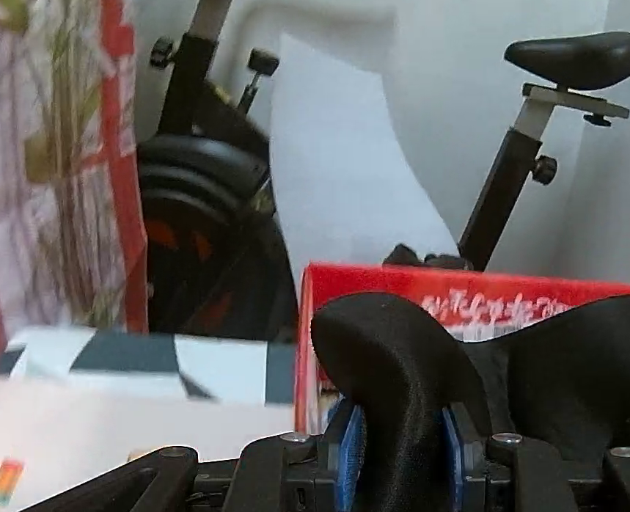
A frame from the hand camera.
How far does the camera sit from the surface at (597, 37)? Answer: 779 mm.
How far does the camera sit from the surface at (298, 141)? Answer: 908 mm.
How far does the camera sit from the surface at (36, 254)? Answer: 558 mm.
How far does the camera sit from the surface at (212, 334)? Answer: 1047 mm.
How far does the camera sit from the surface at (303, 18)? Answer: 1089 mm.
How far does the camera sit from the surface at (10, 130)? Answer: 478 mm.
